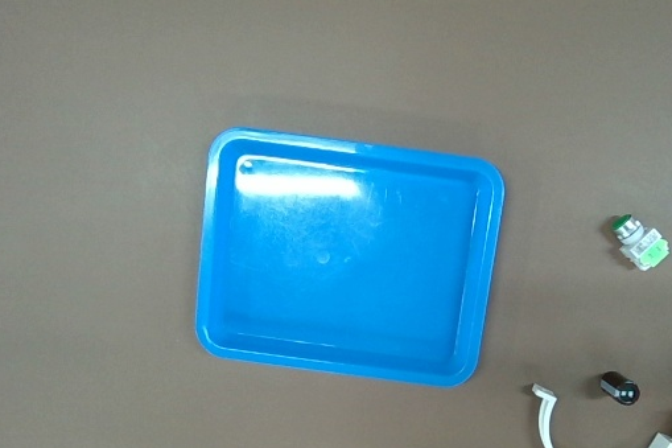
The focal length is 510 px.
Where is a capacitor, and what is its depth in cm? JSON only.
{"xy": [615, 385], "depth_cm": 59.4}
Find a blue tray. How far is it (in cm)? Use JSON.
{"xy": [349, 250], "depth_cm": 60.8}
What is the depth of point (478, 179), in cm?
57.8
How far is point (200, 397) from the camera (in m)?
0.64
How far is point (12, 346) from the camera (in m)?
0.63
